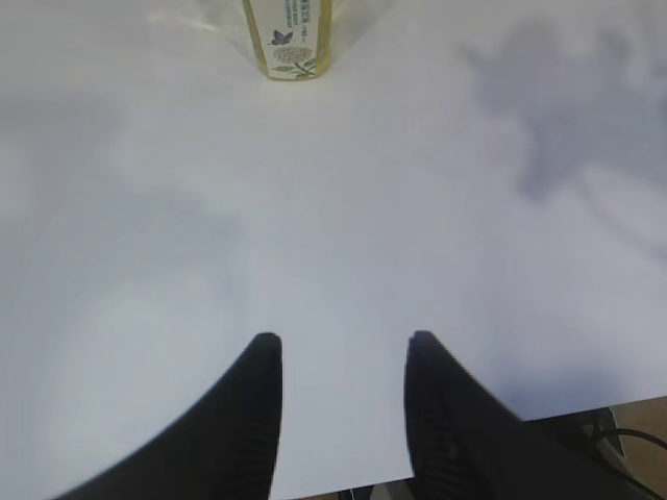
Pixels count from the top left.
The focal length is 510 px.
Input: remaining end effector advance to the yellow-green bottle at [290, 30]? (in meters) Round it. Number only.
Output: 0.28
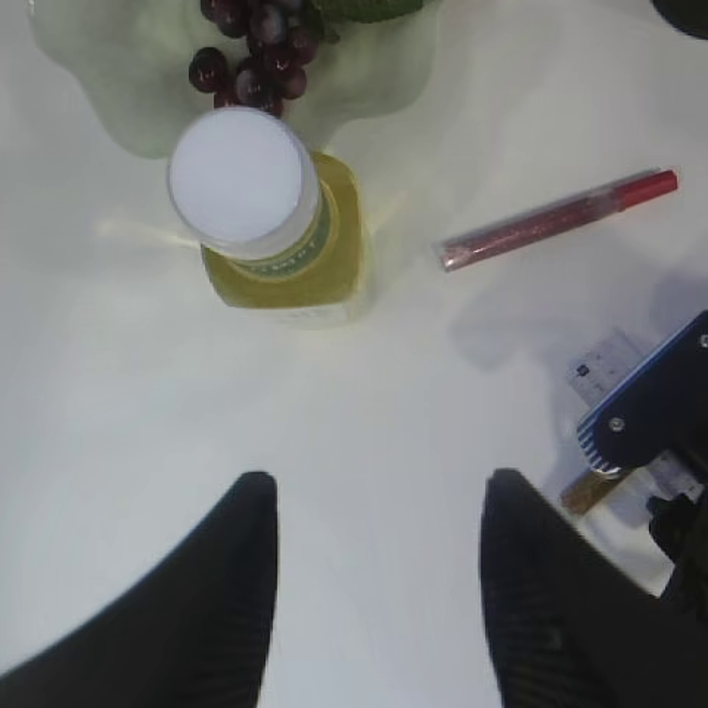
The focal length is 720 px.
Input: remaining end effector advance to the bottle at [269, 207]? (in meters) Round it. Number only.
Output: 0.10
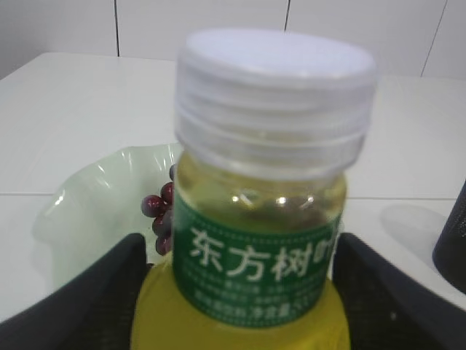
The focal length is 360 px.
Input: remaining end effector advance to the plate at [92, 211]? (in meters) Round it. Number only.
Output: 0.16
